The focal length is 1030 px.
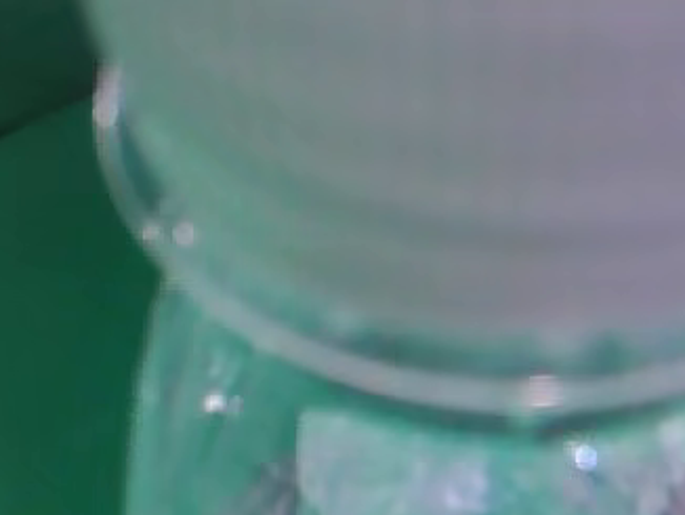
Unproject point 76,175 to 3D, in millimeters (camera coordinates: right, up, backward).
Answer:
(-157, 49, -643)

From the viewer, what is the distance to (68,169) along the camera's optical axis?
648mm

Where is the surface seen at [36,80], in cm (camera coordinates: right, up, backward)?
(-18.9, 11.0, -67.5)

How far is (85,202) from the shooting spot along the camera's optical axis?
0.62 m

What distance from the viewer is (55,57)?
26.46 inches

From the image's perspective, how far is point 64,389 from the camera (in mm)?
519

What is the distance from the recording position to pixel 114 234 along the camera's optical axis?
596 mm

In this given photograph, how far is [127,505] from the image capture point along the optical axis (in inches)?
18.16

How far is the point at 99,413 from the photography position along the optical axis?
0.50m

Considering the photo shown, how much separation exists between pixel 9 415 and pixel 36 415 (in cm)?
1.4

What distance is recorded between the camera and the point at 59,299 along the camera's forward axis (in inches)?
22.31
